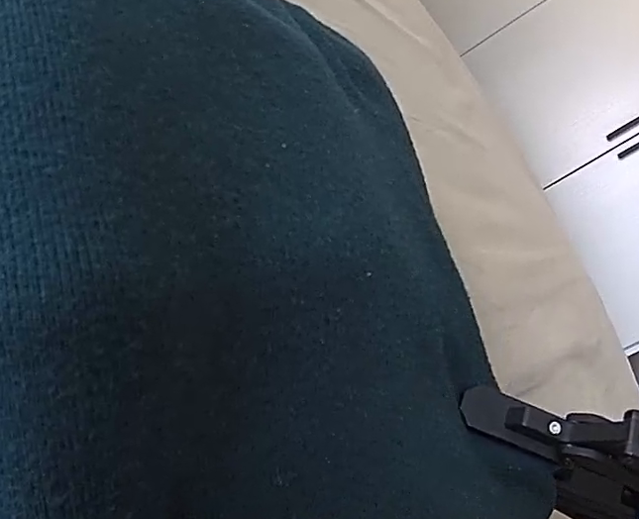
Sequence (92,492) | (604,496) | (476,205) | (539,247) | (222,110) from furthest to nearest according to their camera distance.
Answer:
(539,247)
(476,205)
(604,496)
(222,110)
(92,492)

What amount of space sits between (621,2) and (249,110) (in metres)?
1.892

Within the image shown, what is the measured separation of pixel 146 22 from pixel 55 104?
1.76 inches

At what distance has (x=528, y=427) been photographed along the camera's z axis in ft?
0.676

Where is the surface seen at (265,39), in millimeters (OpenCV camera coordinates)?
(-16, -75, 196)

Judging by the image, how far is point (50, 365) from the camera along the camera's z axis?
8.9 centimetres

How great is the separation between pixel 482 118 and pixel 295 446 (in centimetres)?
75.9

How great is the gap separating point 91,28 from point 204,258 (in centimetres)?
5.8

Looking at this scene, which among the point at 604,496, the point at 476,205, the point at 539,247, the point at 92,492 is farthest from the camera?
the point at 539,247

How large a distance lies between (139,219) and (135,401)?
0.115 feet

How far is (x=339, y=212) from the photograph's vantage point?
0.187m

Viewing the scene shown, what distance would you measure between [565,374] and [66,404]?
47.8 cm

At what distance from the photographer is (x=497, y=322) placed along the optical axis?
0.403 m

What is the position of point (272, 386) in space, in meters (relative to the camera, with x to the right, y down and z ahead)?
(-0.011, 0.030, 0.140)

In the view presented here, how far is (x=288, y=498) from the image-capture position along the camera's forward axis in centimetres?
13.2

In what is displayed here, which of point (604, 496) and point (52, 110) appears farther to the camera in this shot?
point (604, 496)

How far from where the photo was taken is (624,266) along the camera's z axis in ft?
5.188

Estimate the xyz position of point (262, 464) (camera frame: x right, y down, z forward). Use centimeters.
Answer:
(-1.2, 4.5, 12.9)

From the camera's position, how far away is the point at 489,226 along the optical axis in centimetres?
51.0

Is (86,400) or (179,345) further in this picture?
(179,345)

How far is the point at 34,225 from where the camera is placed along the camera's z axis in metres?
0.096

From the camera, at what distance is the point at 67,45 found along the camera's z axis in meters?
0.114

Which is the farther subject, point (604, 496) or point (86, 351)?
point (604, 496)
